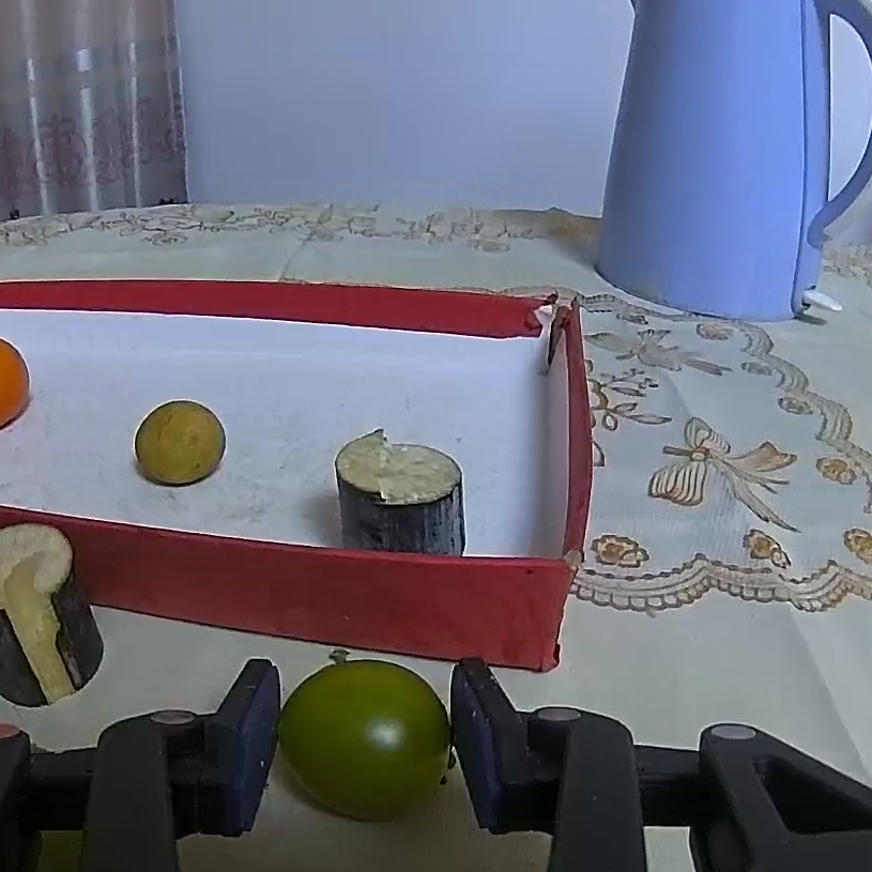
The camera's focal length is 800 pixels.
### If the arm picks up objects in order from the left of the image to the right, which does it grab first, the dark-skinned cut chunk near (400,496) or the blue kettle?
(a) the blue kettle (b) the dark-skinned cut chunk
b

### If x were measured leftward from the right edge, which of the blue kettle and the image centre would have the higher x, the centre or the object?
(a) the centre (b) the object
a

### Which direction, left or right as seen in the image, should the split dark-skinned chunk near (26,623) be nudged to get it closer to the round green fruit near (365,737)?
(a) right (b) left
a

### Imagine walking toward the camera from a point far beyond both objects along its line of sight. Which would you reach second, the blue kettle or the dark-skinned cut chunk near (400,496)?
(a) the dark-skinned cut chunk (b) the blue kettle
a

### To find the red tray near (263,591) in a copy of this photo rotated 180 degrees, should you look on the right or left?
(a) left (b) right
b

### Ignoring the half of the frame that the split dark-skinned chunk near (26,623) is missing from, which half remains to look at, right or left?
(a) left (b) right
a

